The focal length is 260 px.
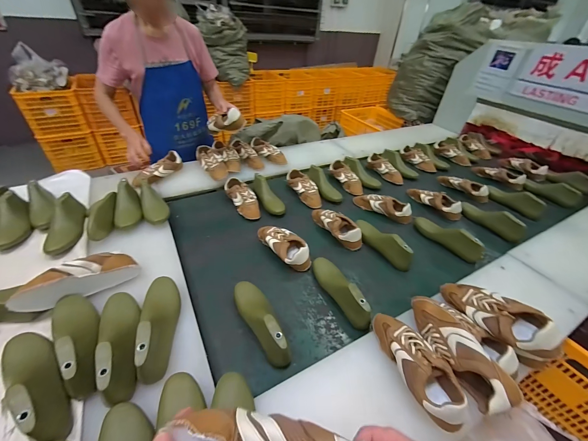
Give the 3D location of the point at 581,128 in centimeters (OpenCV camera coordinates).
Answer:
(155.1, -50.0, 139.7)

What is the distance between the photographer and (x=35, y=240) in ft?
2.631

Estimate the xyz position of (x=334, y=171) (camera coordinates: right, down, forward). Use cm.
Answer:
(20.6, -24.8, 130.3)

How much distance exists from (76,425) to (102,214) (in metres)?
0.587

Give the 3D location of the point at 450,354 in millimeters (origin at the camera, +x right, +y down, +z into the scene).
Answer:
(337, 289, 556)

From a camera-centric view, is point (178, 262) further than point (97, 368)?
Yes

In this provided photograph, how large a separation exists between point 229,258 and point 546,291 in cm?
97.9

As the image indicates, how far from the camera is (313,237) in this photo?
39.65 inches

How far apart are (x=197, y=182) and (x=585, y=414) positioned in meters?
1.571

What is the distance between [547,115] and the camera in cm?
147.8

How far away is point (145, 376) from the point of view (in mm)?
522

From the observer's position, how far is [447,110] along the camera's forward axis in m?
1.903

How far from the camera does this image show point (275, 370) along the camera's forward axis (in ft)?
1.983

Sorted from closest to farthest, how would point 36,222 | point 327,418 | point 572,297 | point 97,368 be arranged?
point 97,368, point 327,418, point 572,297, point 36,222

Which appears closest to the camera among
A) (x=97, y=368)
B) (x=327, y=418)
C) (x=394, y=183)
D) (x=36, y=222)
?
(x=97, y=368)

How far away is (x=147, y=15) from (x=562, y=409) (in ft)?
6.711

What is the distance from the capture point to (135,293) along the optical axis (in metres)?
0.679

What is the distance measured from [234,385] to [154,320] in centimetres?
23.4

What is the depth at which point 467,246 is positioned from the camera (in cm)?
92.1

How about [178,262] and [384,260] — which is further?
[384,260]

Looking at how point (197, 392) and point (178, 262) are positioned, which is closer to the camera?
point (197, 392)

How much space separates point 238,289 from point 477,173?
1.445 m

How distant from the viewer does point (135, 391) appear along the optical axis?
0.516 metres
